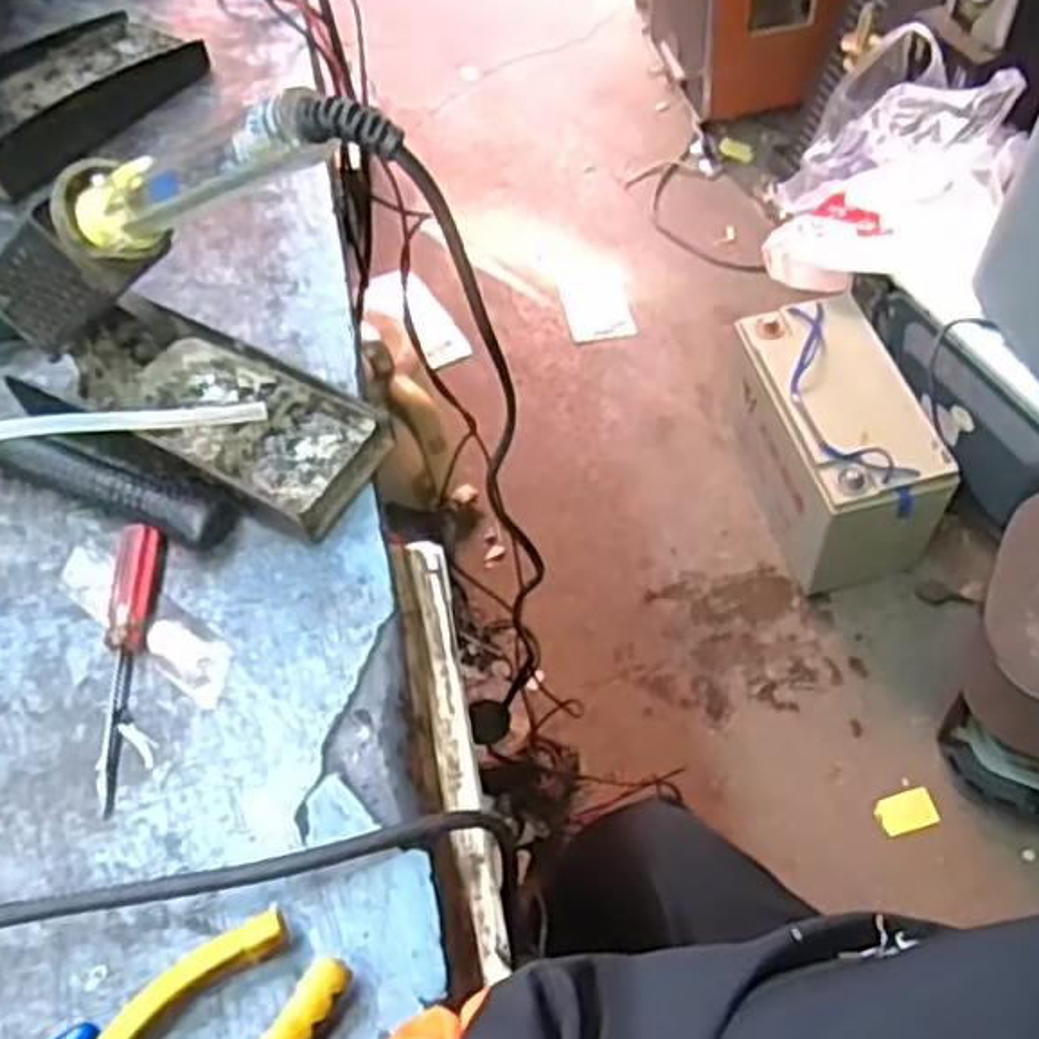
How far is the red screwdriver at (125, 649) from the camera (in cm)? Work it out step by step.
Edge pixels: (144, 524), (110, 816)
True span across the line of sight ≈ 11.9 cm
Span in pixels = √((144 - 110)² + (816 - 524)²) = 294 px
Focal length ≈ 1020 px
Depth = focal length · true span / span in pixels = 1020 · 11.9 / 294 = 41.3 cm
